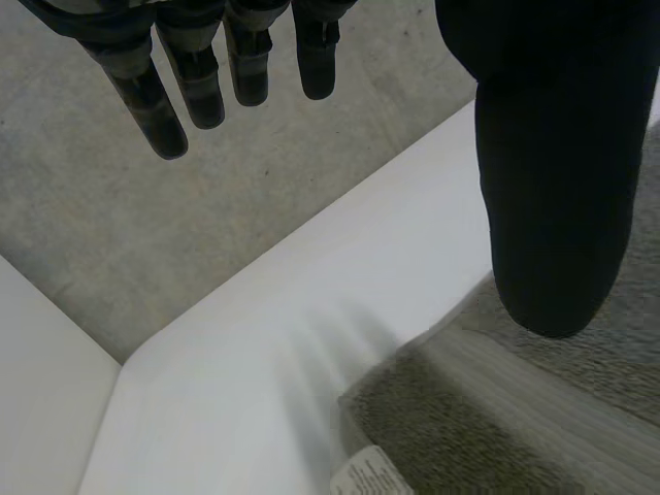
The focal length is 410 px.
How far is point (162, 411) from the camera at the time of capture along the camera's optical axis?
428 mm

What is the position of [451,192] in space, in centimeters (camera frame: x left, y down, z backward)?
(-14.0, -6.9, -47.3)

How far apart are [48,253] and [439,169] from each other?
0.56 meters

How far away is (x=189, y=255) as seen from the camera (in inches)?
24.62

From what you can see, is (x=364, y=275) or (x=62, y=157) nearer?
(x=364, y=275)

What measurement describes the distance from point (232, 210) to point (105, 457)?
0.36 m

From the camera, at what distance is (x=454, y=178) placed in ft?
1.62

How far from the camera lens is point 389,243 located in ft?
1.49

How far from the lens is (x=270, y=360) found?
1.298 ft

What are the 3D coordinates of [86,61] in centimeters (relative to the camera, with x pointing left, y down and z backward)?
(32.1, -24.8, -52.5)

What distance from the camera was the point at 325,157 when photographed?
0.65 m

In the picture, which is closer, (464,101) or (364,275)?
(364,275)

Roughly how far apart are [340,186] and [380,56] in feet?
0.70

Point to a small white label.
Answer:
[362, 476]

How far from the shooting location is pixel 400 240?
44.7cm

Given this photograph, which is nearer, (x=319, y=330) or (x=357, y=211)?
(x=319, y=330)

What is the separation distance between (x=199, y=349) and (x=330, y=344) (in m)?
0.22

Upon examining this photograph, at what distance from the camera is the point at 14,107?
0.52 m
